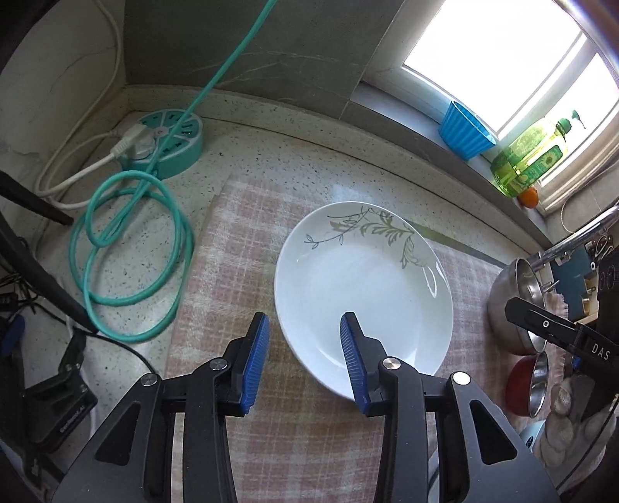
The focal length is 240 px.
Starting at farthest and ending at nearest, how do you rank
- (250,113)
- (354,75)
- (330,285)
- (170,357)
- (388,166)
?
(388,166), (250,113), (354,75), (330,285), (170,357)

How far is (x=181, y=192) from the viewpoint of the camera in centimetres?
23.4

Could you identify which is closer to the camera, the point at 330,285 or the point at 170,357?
the point at 170,357

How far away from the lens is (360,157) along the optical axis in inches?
13.63

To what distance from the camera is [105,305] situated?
16.1cm

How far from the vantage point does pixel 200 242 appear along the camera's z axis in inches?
7.02

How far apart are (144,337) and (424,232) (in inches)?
14.58

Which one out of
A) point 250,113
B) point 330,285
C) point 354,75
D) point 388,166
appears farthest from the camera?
point 388,166

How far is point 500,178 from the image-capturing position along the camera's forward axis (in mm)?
362

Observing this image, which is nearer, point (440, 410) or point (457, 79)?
point (440, 410)

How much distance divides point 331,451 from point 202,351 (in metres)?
0.13

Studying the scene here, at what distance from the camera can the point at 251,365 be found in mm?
78

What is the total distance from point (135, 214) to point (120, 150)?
2.87 inches

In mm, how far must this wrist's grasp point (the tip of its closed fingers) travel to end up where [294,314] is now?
37

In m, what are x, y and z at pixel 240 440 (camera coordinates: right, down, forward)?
(-0.048, 0.137, 0.133)

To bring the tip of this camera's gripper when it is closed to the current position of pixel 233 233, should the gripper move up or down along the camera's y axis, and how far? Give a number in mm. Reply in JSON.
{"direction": "up", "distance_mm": 55}

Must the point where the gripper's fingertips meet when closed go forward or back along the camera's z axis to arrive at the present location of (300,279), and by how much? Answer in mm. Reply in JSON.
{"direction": "forward", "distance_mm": 59}

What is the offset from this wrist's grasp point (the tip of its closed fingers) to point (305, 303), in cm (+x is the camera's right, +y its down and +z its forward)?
(0.0, 0.2, 5.4)

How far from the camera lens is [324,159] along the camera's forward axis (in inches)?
12.80

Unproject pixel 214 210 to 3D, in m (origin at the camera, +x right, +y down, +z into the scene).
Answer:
(-0.079, -0.041, 0.195)

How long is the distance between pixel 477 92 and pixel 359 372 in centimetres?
56.3

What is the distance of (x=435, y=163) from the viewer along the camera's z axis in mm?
343

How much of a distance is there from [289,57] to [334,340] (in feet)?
1.06

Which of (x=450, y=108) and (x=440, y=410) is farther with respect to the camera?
(x=450, y=108)

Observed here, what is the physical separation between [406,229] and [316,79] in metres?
0.23

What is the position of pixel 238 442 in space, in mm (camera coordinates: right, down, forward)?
(-50, 138, 132)

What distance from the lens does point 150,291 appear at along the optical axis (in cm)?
17.9
